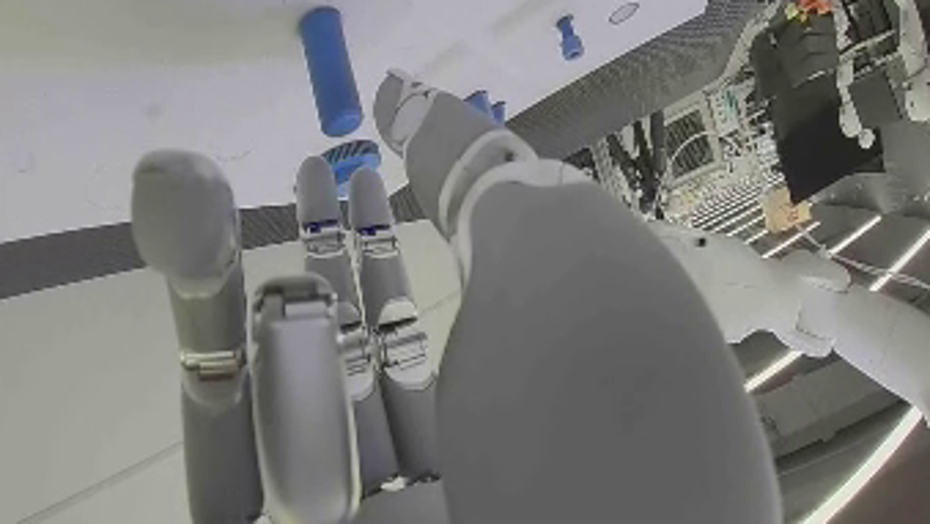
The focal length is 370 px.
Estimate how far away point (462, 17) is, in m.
0.18
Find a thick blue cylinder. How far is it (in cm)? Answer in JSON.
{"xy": [336, 94], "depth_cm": 12.2}
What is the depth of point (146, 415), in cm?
78.4
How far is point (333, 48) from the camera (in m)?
0.12
